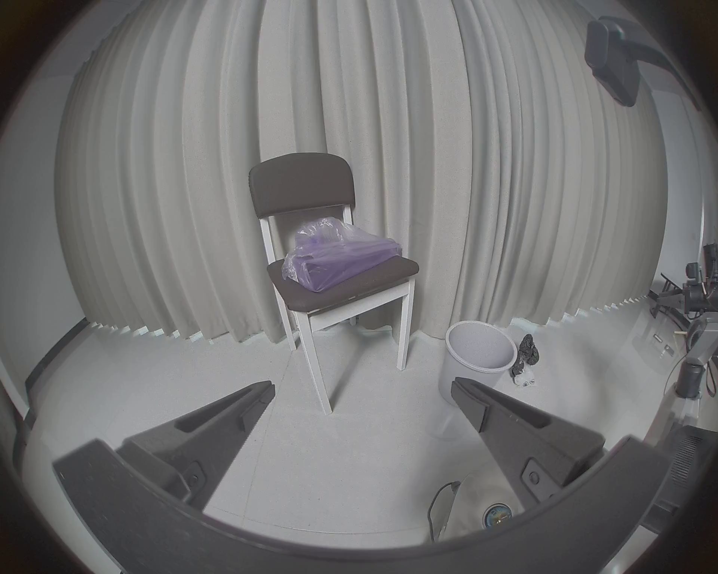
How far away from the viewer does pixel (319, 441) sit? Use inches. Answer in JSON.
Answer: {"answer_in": 18.9}
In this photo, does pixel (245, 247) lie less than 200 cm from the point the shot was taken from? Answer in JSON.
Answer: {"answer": true}
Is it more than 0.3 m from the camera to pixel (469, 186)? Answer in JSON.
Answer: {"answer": true}
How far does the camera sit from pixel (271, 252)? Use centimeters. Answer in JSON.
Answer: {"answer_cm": 64.9}
